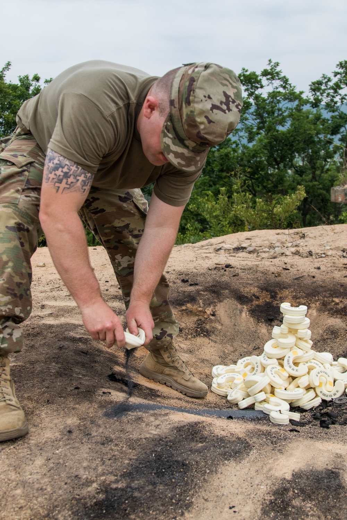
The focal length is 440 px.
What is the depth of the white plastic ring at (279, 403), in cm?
268.6
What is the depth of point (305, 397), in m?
2.760
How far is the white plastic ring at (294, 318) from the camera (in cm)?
285.4
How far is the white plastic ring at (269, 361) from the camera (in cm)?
286.7
